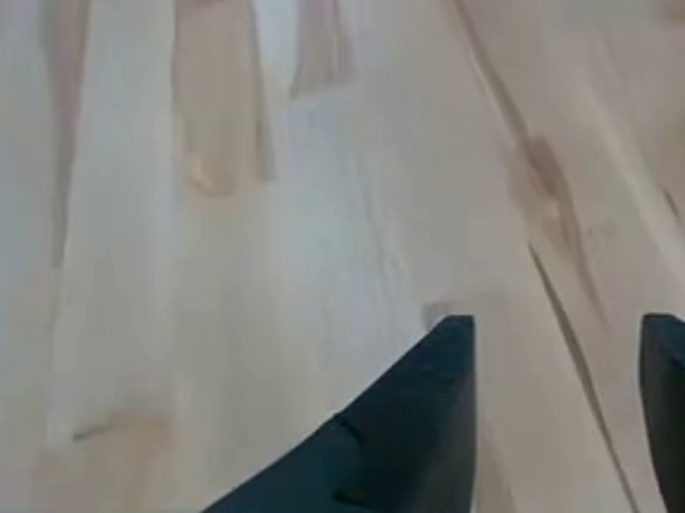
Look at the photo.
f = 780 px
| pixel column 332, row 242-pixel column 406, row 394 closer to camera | pixel column 406, row 394 |
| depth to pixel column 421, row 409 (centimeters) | 7.7 |
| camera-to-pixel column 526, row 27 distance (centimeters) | 35.3 |
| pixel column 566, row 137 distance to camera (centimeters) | 30.5 |
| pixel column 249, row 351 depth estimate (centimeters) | 28.3 |
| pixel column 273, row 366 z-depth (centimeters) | 27.6 |
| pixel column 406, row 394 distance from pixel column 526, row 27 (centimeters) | 30.8 |
